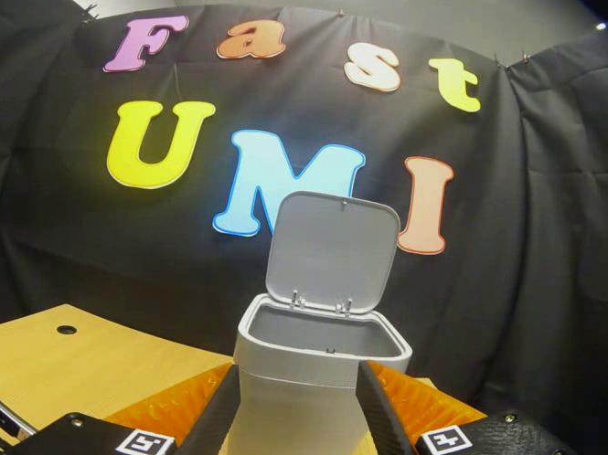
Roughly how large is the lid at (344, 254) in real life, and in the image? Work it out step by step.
True size ≈ 19.3 cm
Edges: (272, 241), (391, 263)
Apparent size = √((391 - 272)² + (263 - 241)²) = 121 px
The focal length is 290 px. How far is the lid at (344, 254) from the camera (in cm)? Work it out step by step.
Distance from the camera = focal length · true size / apparent size = 290 · 19.3 / 121 = 46.3 cm
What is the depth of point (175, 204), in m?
0.674
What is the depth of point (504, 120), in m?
0.736
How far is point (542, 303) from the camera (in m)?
0.637
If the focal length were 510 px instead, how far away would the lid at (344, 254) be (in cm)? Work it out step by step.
Distance from the camera = focal length · true size / apparent size = 510 · 19.3 / 121 = 81.3 cm
